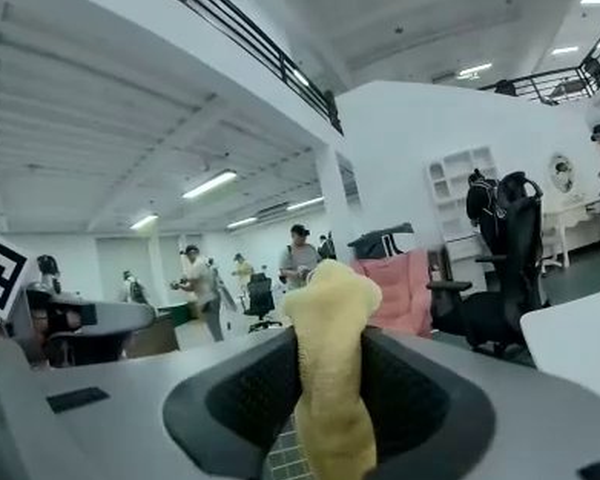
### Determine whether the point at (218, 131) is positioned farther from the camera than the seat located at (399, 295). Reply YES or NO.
YES

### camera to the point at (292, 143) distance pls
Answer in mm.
3252 mm

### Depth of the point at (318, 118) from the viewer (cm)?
274.9 cm

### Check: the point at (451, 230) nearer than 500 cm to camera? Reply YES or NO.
YES

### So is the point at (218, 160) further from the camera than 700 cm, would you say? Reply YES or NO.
NO

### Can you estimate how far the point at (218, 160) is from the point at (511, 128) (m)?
4.507 m

